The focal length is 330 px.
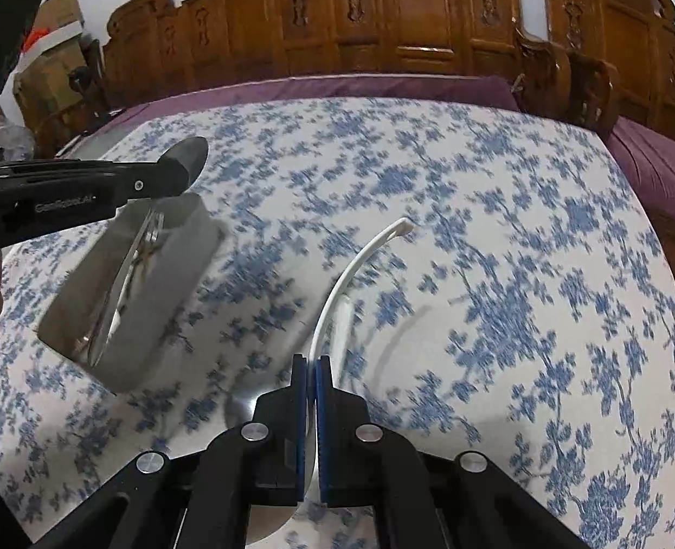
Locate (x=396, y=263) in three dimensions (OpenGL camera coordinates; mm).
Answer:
(53, 10, -297)

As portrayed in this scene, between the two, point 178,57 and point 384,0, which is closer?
point 384,0

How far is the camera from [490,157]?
0.402 m

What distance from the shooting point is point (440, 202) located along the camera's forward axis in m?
0.346

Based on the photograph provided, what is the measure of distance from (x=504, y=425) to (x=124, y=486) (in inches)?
8.65

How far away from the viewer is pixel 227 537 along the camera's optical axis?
45 mm

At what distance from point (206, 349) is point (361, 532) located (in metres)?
0.186

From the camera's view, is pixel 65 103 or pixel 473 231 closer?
pixel 473 231

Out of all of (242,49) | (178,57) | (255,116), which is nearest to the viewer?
(255,116)

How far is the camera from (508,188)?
0.353 metres

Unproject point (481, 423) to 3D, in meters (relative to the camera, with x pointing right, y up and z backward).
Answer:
(0.099, -0.099, -0.195)

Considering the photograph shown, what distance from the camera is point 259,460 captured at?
70mm

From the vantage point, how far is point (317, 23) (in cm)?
101.3

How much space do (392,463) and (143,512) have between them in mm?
56

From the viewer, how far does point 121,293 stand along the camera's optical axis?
0.311 m

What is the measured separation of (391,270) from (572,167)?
13.45 inches

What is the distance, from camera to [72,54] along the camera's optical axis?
3.852ft

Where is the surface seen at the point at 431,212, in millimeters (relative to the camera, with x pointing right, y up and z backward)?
(99, 65, -337)

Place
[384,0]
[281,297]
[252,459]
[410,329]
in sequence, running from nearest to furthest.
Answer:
[252,459]
[410,329]
[281,297]
[384,0]

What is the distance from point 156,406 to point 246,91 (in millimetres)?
1200

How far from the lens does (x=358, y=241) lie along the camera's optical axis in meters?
0.320

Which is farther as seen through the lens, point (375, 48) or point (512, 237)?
point (375, 48)

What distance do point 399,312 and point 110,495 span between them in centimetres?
23.6
